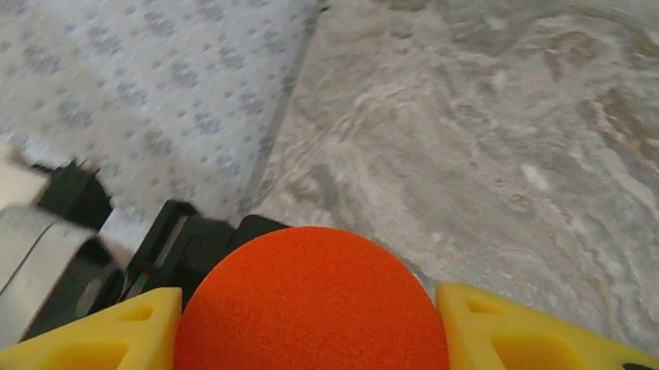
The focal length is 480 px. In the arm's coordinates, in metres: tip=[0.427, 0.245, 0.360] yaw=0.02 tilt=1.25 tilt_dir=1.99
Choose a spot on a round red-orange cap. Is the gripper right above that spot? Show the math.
Round red-orange cap: at (309, 327)
Where the gripper would land: (307, 313)
Error right in the image ≈ 0.010 m
Error up in the image ≈ -0.006 m
Image right, in the arm's axes = (cos(yaw), sin(yaw)) = (cos(0.02), sin(0.02)) = (1.000, 0.020)
Image up, in the arm's axes = (-sin(yaw), cos(yaw)) = (-0.020, 1.000)
Move = error right × image right + error up × image up = 0.010 × (1.000, 0.020) + (-0.006) × (-0.020, 1.000) = (0.010, -0.006) m
Goal = tip + move = (0.427, 0.245) + (0.010, -0.006) = (0.437, 0.239) m
Length of the move = √(0.010² + (-0.006)²) = 0.012 m
Lined up (within 0.02 m)? 0.012 < 0.02, so yes
